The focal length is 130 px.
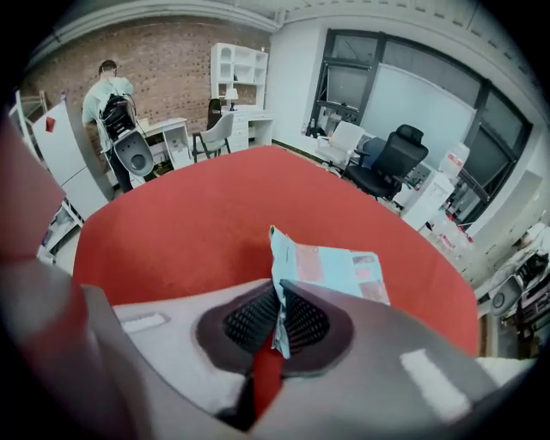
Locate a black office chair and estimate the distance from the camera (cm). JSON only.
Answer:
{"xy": [391, 159], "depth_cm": 111.9}

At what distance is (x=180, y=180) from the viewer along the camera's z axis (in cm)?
22.4

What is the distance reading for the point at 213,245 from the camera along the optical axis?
0.458ft

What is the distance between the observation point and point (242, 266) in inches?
5.00

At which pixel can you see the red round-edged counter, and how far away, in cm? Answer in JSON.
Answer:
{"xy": [198, 216], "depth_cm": 16.7}

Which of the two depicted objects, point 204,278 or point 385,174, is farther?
point 385,174

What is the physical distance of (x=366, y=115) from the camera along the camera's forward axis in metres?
1.592

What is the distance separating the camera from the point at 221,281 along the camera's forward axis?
0.114 m

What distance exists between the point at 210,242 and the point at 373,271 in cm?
20.2

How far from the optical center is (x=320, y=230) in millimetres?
171

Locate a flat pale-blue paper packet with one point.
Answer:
(335,271)

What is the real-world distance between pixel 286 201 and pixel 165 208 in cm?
19.8

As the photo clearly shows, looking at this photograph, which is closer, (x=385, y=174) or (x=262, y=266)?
(x=262, y=266)

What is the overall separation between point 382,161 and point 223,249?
1.852 metres

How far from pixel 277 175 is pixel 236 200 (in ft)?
0.358

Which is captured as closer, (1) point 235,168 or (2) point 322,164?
(1) point 235,168

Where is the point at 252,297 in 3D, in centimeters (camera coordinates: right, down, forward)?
(-1.6, 5.2, 7.4)

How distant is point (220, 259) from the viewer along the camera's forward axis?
12.9cm

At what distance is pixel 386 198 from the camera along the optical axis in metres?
1.109

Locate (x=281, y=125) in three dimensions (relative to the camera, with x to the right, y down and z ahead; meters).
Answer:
(0.090, -1.926, 2.430)
